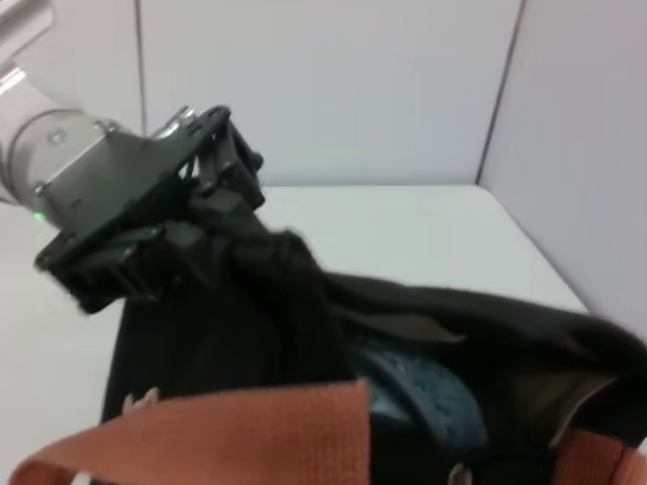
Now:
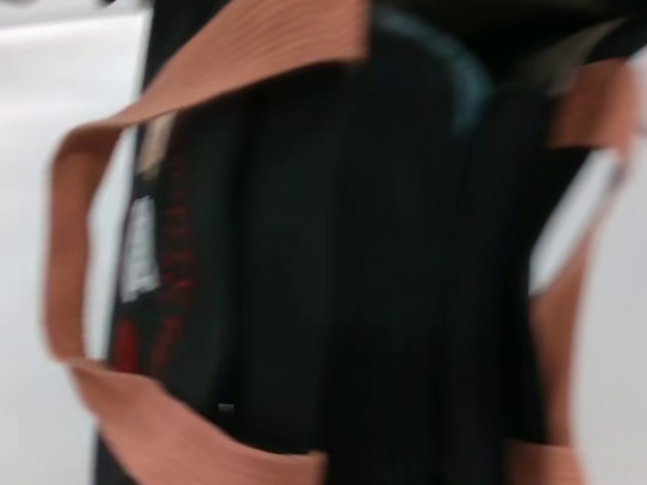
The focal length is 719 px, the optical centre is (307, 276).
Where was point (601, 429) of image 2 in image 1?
out of view
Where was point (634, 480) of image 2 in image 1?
out of view
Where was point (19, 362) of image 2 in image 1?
out of view
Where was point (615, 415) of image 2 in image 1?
out of view
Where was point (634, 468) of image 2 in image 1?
out of view
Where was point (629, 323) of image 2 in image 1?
out of view
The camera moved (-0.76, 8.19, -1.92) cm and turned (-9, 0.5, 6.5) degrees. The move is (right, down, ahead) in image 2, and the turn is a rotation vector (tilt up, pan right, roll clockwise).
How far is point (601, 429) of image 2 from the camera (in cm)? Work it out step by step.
Same point in image 1: out of view, so can't triangulate
Estimated depth ≈ 42.3 cm
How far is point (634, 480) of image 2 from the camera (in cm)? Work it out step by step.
Same point in image 1: out of view, so can't triangulate
Estimated depth ≈ 40.0 cm
